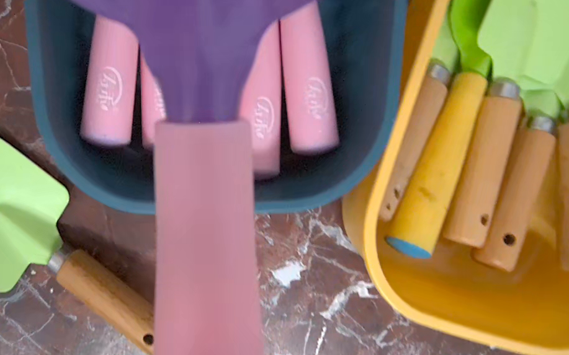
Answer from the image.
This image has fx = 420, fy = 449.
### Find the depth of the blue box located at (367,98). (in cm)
~21.8 centimeters

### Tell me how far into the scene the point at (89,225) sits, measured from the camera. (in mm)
~241 millimeters

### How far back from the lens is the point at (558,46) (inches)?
~11.0 inches

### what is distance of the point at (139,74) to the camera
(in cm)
~21.1 centimeters

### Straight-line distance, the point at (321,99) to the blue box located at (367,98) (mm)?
~22 millimeters

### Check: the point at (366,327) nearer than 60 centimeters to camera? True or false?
True

